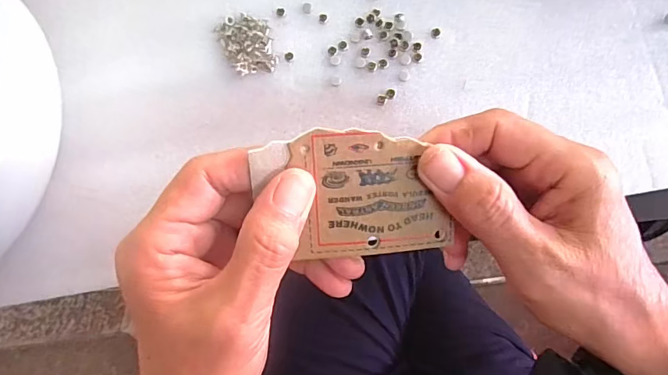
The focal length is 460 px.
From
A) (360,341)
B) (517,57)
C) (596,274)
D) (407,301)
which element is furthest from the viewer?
(407,301)

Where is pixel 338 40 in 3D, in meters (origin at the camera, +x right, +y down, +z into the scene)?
(0.003, -0.097, 0.303)

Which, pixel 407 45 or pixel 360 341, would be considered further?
pixel 360 341

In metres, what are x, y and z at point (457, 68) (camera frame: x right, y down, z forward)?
(0.080, -0.077, 0.293)

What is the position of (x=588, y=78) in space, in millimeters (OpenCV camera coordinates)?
(160, -69, 283)

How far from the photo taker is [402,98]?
11.55 inches

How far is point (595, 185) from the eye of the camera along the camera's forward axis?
6.80 inches

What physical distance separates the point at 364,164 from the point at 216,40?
0.180 metres

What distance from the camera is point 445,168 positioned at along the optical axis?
180 millimetres

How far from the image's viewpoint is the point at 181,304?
0.174 m

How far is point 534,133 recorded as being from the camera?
7.21 inches

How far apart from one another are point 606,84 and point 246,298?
255 millimetres

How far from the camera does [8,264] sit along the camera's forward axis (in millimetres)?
296

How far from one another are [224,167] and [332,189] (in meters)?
0.044

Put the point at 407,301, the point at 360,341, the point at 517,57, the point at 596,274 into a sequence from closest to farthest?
the point at 596,274 < the point at 517,57 < the point at 360,341 < the point at 407,301

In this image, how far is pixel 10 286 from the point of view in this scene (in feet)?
0.997

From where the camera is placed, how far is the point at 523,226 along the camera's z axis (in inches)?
6.80

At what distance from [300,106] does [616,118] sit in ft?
0.653

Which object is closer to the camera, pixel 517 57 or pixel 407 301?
pixel 517 57

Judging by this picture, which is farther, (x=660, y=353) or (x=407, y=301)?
(x=407, y=301)

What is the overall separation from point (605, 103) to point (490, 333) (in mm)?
270

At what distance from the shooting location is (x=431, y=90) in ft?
0.962
